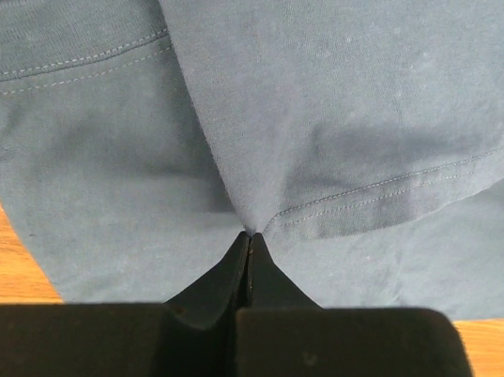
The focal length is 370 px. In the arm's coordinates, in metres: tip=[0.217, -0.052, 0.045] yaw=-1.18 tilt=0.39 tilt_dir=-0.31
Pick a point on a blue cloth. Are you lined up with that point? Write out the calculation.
Blue cloth: pixel (249, 218)
Where the gripper would land: (238, 199)
Error right in the image ≈ 0.005 m
Error up in the image ≈ -0.012 m
Image right, in the arm's axes = (cos(yaw), sin(yaw)) = (cos(-1.18), sin(-1.18)) = (0.381, -0.925)
Image up, in the arm's axes = (-sin(yaw), cos(yaw)) = (0.925, 0.381)
Move = error right × image right + error up × image up = 0.005 × (0.381, -0.925) + (-0.012) × (0.925, 0.381) = (-0.009, -0.009) m
Target = tip + move = (0.217, -0.052) + (-0.009, -0.009) = (0.208, -0.061) m
Distance to move = √((-0.009)² + (-0.009)²) = 0.013 m
Lined up (within 0.02 m)? 0.013 < 0.02, so yes
